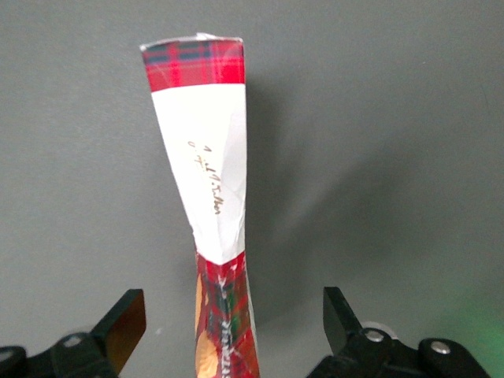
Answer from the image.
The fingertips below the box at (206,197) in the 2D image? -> yes
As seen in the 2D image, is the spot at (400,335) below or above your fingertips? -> below
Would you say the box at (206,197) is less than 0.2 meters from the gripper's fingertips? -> yes
